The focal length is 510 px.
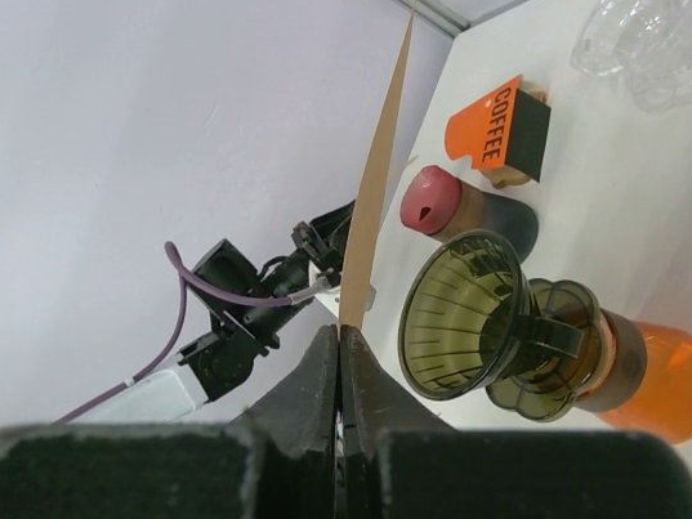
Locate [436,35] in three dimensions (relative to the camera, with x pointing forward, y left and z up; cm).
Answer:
(92.2, -16.3, 40.5)

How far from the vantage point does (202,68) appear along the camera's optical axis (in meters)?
0.793

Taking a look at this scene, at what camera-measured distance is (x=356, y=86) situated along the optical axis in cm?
88.6

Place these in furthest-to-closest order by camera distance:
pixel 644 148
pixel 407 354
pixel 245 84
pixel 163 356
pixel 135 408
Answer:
pixel 245 84 → pixel 163 356 → pixel 135 408 → pixel 644 148 → pixel 407 354

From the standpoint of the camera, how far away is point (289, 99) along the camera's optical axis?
848mm

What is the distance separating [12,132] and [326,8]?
519 mm

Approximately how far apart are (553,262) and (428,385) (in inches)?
11.14

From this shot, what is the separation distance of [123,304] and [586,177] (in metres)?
0.684

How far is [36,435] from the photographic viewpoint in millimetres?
33

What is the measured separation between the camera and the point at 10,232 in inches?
28.72

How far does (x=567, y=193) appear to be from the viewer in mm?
535

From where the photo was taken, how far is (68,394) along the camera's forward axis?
2.591 ft

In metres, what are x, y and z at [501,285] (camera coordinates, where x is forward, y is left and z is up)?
(0.327, -0.101, -0.017)

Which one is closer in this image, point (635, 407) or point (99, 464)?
point (99, 464)

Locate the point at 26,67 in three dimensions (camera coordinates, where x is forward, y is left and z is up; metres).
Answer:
(0.709, 0.449, 0.270)

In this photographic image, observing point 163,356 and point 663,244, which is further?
point 163,356

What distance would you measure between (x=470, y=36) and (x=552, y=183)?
41.2 centimetres

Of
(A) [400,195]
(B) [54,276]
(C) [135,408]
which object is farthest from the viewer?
(A) [400,195]

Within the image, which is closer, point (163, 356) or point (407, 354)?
point (407, 354)

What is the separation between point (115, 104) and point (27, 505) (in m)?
0.833

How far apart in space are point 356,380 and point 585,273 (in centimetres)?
44.3

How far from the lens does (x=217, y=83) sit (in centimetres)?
80.4

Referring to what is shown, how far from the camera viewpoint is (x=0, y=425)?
0.762m
